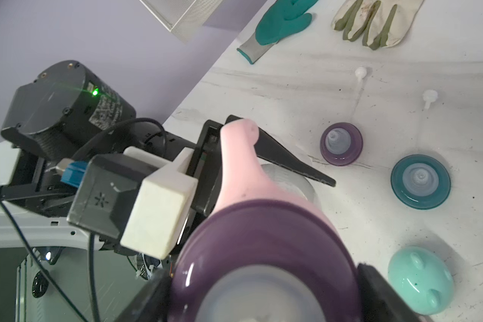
Is it a move to the right to line the TCP up with the loose purple collar at (x=341, y=144)?

yes

Still short of the loose purple collar at (x=341, y=144) after the jaws advance 550 millimetres straight ahead?

no

side-to-side offset of the teal collar at (x=420, y=181) from fingertips
I need it in millimeters. Roughly is fine. Say it as you would aloud.

one hundred ninety-nine millimetres to the right

How far past the fingertips, in the pointing direction, is the teal collar at (x=420, y=181)? I need it in millimeters. Roughly is fine. Say it as you would aloud.

two hundred five millimetres

